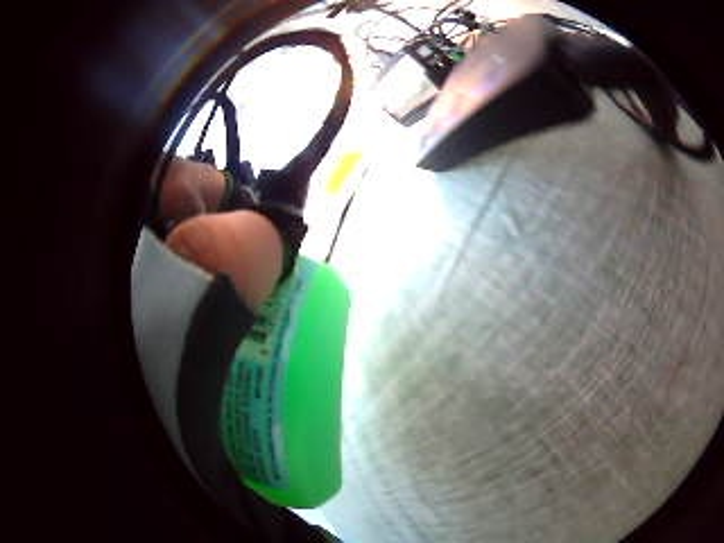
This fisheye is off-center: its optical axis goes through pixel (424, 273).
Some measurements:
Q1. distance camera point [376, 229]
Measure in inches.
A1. about 4.9 inches

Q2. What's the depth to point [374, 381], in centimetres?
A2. about 7.2 centimetres

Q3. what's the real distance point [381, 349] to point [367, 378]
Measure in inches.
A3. about 0.7 inches

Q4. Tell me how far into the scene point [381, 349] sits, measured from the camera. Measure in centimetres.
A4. about 7.6 centimetres

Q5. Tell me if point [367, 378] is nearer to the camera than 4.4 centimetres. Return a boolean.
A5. false

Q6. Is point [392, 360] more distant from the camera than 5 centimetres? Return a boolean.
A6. true

